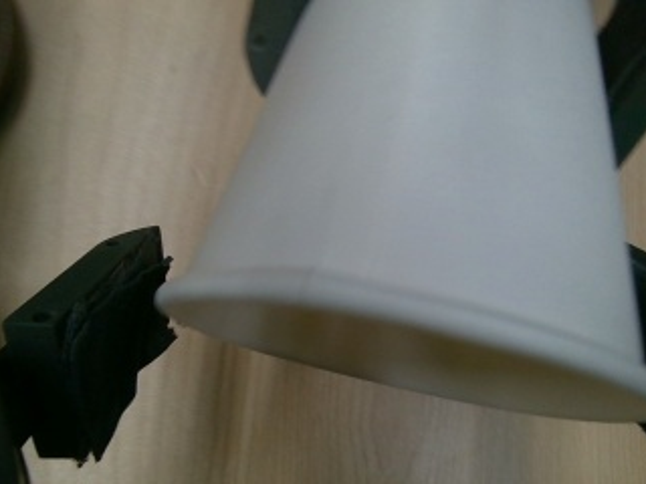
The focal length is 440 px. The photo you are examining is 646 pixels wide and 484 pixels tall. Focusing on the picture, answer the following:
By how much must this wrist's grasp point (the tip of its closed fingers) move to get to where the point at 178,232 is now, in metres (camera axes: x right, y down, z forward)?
(-0.056, -0.005, 0.036)

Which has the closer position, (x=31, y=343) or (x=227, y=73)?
(x=31, y=343)

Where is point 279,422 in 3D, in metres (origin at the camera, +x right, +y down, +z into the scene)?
(-0.014, 0.060, 0.145)

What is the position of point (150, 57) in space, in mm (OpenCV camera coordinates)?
(-62, -66, 154)

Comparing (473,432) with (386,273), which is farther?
(473,432)

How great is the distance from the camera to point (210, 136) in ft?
0.51

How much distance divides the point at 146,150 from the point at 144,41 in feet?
0.13

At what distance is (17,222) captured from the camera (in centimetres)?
13.9

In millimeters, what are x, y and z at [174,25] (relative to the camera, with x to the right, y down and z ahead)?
(-54, -79, 158)

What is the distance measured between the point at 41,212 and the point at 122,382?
0.324 feet

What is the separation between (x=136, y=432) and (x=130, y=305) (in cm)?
8.6

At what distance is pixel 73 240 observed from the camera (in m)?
0.14

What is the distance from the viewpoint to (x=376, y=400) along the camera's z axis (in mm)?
152

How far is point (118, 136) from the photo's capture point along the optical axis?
14.9 centimetres

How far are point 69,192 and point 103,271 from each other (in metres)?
0.09

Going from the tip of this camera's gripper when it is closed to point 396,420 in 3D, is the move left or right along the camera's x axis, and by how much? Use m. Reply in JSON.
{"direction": "right", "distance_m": 0.019}

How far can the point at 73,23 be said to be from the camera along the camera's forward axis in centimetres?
15.1

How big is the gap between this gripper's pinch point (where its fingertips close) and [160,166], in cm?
7.9

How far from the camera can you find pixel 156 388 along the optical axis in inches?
5.50

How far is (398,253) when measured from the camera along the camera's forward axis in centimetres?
4.8

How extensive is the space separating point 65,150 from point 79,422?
11.5cm

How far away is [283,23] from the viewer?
8.6 centimetres

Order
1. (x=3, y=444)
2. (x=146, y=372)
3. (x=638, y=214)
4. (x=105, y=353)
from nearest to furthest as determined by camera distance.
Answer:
1. (x=3, y=444)
2. (x=105, y=353)
3. (x=146, y=372)
4. (x=638, y=214)

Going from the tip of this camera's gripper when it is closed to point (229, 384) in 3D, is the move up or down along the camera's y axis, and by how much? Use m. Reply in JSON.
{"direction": "down", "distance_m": 0.045}

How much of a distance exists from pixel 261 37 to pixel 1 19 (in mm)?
108

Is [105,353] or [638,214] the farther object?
[638,214]

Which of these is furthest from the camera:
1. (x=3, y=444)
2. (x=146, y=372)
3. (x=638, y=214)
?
(x=638, y=214)
